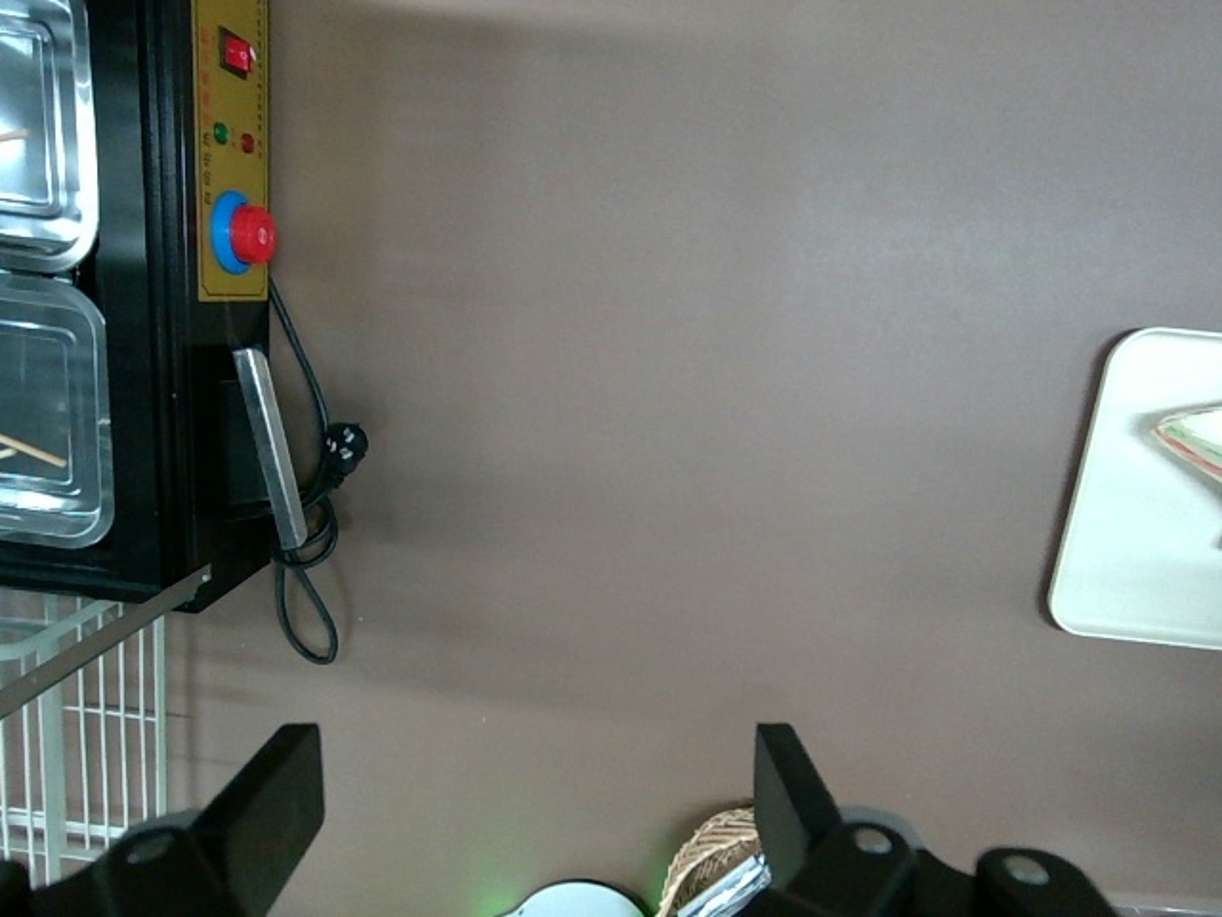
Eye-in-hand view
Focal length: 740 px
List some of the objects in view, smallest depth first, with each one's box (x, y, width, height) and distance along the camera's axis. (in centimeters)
- black electric oven: [0, 0, 275, 609], 45.8 cm
- clear plastic container: [0, 273, 113, 275], 49.3 cm
- white rectangular tray: [1048, 329, 174, 321], 59.8 cm
- wicker basket: [657, 806, 103, 111], 64.3 cm
- white wire basket: [0, 590, 168, 296], 70.1 cm

